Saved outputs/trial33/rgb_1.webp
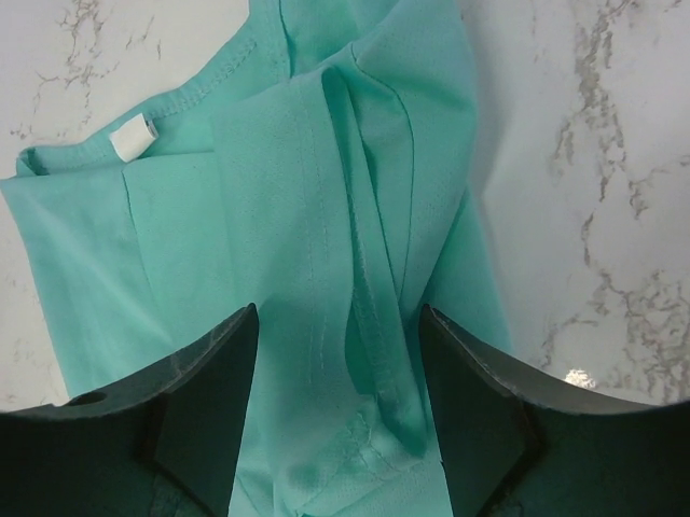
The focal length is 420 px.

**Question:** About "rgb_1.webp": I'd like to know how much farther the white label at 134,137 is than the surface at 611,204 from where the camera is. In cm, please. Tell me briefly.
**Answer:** 6.0 cm behind.

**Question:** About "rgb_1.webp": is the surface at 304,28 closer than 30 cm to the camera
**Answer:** Yes.

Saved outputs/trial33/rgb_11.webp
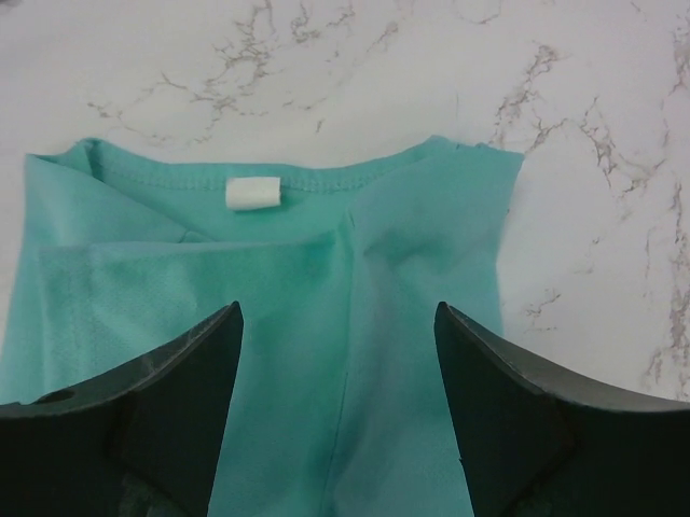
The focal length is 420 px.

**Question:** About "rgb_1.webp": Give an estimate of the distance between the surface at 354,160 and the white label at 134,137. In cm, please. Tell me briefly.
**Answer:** Just about 11.8 cm.

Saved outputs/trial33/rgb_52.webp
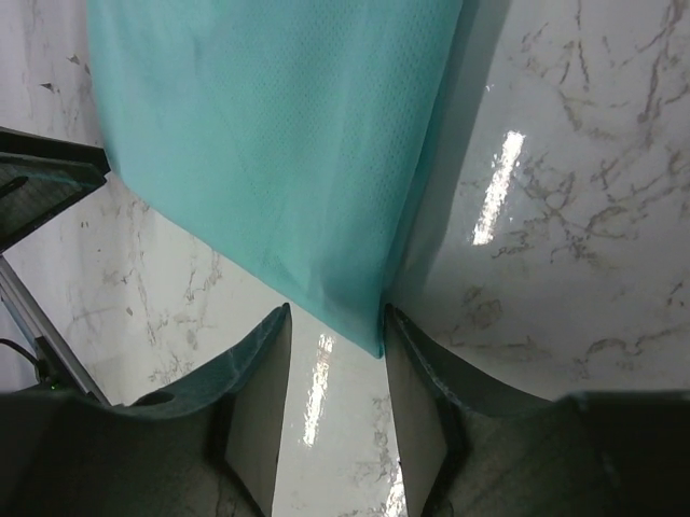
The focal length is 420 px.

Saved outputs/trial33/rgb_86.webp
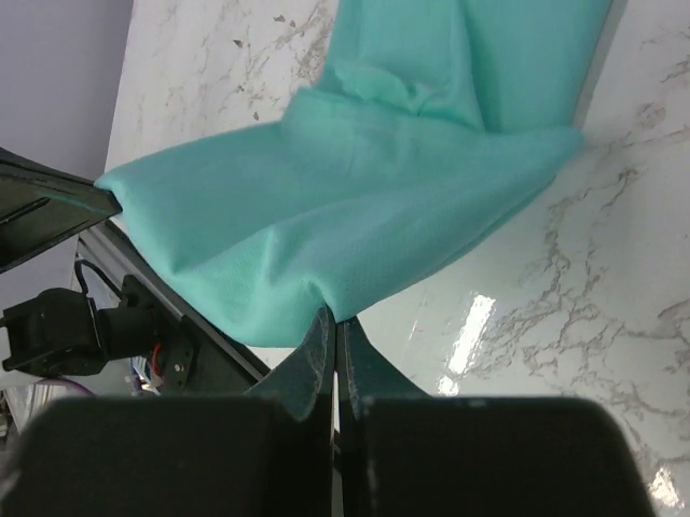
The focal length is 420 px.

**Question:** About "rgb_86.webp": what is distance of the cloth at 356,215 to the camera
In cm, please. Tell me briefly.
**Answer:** Around 17.8 cm.

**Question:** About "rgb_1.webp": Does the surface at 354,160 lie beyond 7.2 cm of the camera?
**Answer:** Yes.

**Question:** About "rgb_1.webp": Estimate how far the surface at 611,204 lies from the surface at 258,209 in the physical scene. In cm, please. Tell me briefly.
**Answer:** Straight line: 12.4 cm.

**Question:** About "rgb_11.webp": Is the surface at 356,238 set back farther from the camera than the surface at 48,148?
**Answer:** No.

